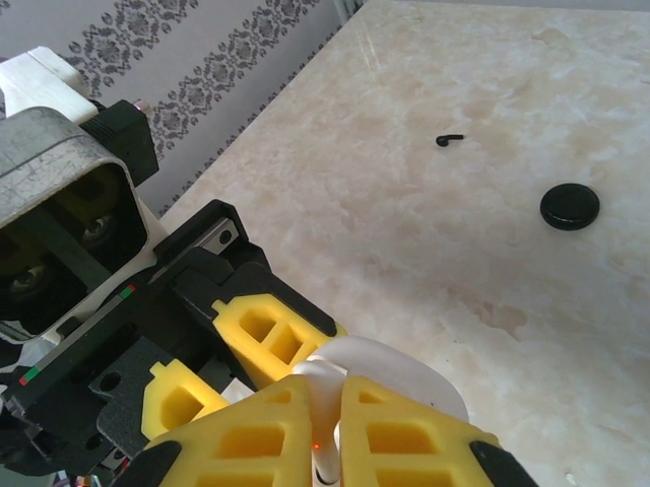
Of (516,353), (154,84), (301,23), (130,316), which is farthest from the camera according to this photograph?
(301,23)

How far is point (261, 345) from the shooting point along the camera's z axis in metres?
0.12

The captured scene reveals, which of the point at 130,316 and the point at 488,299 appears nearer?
the point at 130,316

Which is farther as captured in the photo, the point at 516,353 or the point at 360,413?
the point at 516,353

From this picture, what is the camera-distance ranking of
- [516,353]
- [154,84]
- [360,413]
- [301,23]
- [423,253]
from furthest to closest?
[301,23] > [154,84] > [423,253] > [516,353] > [360,413]

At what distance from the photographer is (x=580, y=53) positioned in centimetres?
48.2

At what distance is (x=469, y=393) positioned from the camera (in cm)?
34.0

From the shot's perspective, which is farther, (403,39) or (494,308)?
(403,39)

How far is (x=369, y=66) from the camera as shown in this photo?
25.29 inches

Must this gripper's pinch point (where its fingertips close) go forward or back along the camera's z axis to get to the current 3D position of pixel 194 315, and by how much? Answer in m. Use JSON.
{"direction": "forward", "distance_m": 0.042}

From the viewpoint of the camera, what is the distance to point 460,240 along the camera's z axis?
417 millimetres

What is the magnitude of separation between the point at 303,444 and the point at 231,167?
24.66 inches

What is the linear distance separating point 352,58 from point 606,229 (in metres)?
0.48

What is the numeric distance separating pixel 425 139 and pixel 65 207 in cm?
48.2

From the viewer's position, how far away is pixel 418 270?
16.50 inches

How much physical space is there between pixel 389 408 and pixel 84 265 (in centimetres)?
8.0

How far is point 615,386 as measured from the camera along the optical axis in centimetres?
30.2

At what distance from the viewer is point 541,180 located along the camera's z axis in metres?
0.42

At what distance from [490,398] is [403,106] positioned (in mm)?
398

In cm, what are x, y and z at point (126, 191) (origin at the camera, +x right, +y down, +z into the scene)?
(-4.8, -1.4, 9.5)

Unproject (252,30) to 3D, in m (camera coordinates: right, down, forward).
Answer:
(-0.128, -0.382, 0.698)

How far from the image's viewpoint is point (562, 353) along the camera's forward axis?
0.33 metres

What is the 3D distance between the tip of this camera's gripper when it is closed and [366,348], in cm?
1.7

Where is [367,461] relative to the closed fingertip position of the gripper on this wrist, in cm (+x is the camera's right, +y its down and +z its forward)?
(0.6, -0.4, -3.5)

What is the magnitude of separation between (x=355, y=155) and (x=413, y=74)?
16.3cm

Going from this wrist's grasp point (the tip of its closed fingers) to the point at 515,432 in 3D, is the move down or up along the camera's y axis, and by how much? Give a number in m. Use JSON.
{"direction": "down", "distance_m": 0.111}

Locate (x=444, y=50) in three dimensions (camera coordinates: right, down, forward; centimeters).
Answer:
(17.6, -29.3, 58.7)
